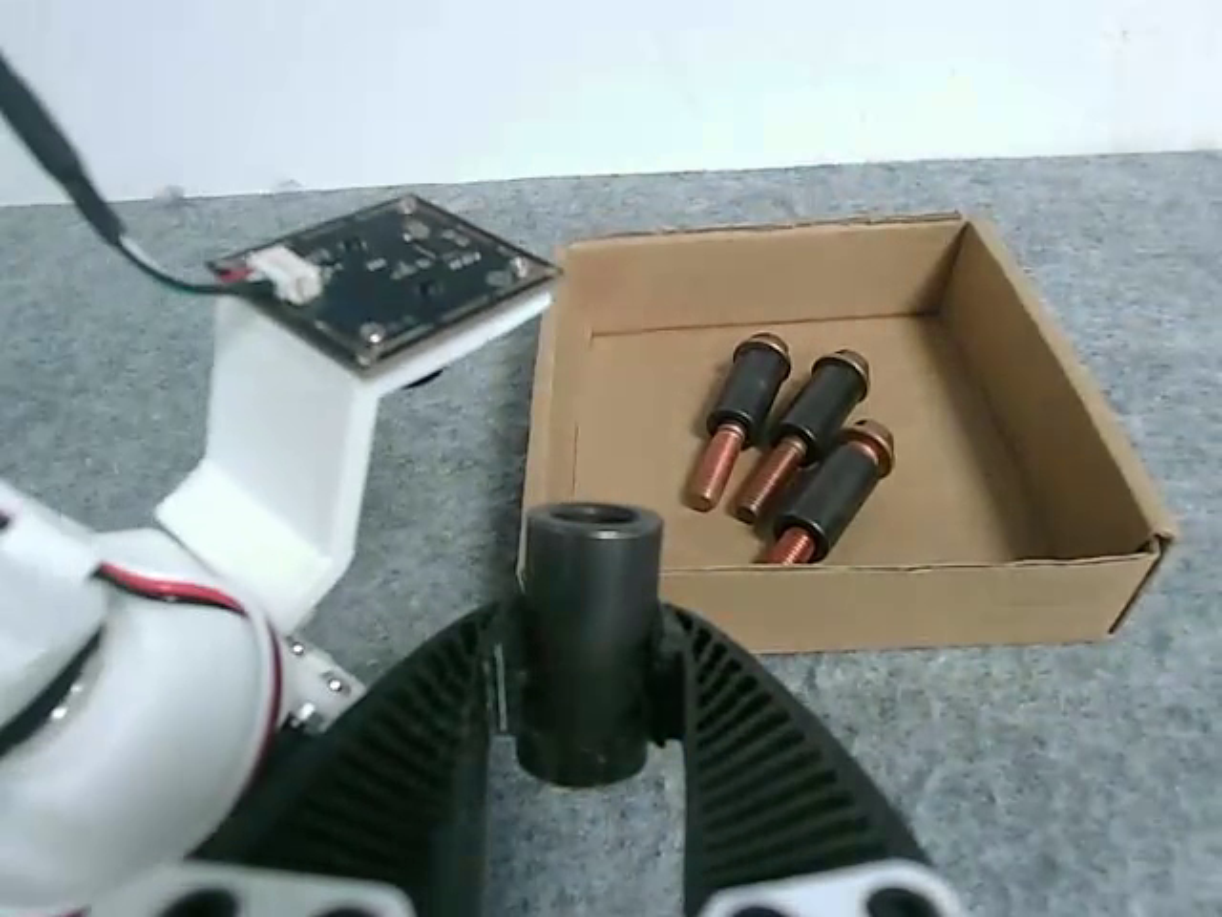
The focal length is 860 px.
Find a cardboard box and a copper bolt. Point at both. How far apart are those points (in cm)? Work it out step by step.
Cardboard box: pixel (1016, 526), depth ≈ 26.2 cm
Copper bolt: pixel (718, 457), depth ≈ 27.5 cm
Offset in the image plane ≈ 9.1 cm
Depth offset = 27.5 - 26.2 = 1.3 cm
Total distance = √(offset in the image plane² + depth offset²) = √(9.1² + 1.3²) = 9.2 cm
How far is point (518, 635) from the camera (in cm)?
11.6
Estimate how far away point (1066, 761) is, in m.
0.21
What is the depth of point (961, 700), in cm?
22.0
